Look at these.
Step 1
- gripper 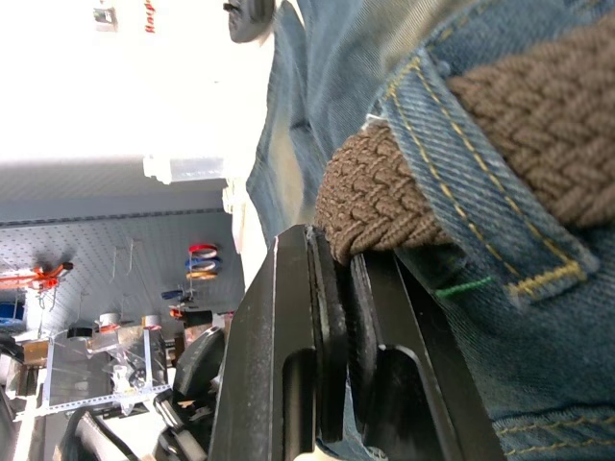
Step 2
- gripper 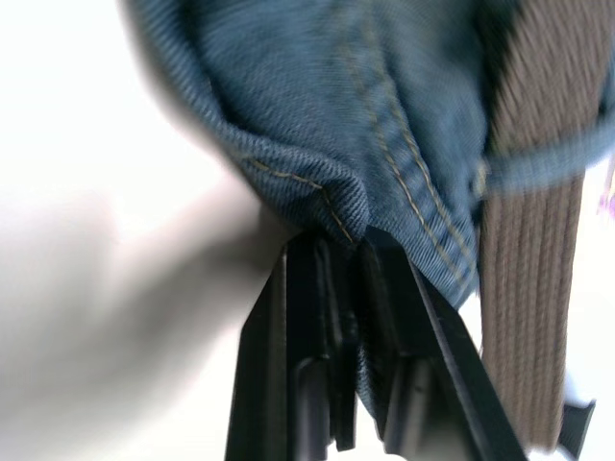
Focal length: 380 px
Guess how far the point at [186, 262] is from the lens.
8.3 cm

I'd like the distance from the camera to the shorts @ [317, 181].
7.8 cm

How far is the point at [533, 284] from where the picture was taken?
13.5 cm

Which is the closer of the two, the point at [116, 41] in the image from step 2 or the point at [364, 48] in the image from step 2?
the point at [116, 41] in the image from step 2

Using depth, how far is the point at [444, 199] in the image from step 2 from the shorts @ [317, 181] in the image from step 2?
4.6 cm

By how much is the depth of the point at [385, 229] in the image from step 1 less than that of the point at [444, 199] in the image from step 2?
4.0 cm

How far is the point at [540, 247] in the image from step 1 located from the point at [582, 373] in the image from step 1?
3.0 cm

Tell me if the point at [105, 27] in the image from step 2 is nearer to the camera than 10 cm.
yes

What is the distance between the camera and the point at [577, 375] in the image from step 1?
7.1 cm

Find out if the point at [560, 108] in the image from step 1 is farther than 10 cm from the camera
no

